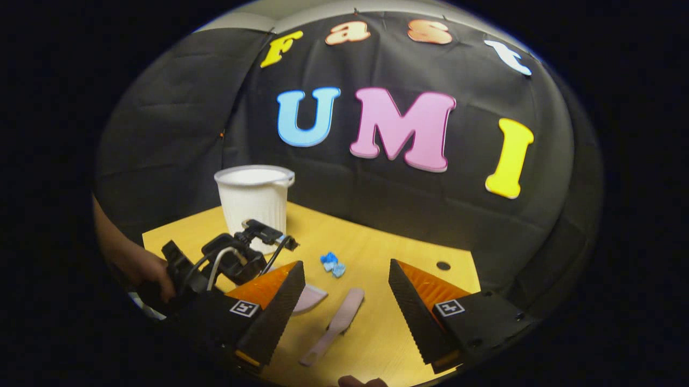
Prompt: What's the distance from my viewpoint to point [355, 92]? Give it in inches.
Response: 21.2

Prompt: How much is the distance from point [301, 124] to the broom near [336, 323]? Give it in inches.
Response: 30.7

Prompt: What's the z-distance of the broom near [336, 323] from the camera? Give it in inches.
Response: 9.0

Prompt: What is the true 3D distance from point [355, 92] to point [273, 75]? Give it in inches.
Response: 21.2

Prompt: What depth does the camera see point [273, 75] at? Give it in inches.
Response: 26.3

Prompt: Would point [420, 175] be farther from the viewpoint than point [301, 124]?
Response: no

